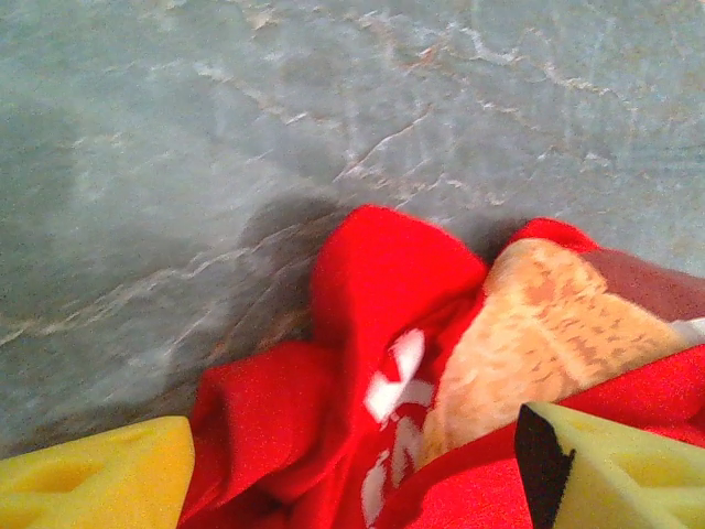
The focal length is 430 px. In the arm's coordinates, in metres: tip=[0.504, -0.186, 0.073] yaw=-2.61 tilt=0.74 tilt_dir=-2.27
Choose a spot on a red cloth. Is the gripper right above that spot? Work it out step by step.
Red cloth: pixel (294, 445)
Going straight down, the gripper lands at: (270, 371)
Error right in the picture ≈ 0.002 m
Error up in the picture ≈ -0.021 m
Picture right, in the arm's axes = (cos(yaw), sin(yaw)) = (cos(-2.61), sin(-2.61)) = (-0.862, -0.507)
Picture up, in the arm's axes = (-sin(yaw), cos(yaw)) = (0.507, -0.862)
Move = error right × picture right + error up × picture up = 0.002 × (-0.862, -0.507) + (-0.021) × (0.507, -0.862) = (-0.012, 0.017) m
Goal = tip + move = (0.504, -0.186) + (-0.012, 0.017) = (0.492, -0.169) m
Length of the move = √((-0.012)² + 0.017²) = 0.021 m
Lined up (within 0.02 m)? 0.021 ≥ 0.02, so no
